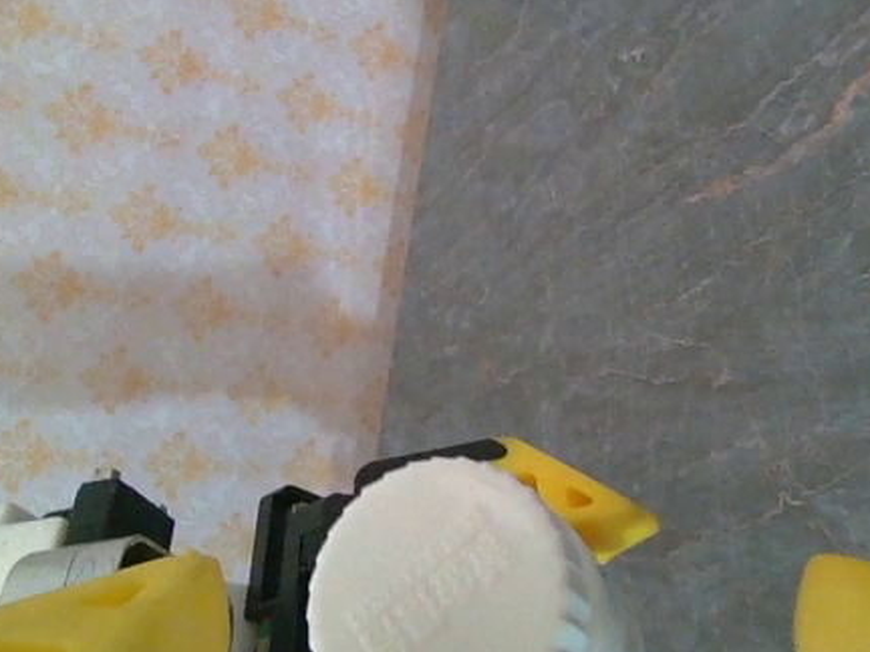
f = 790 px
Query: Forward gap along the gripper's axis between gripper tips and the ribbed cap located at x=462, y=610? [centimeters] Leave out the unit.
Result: 1.2
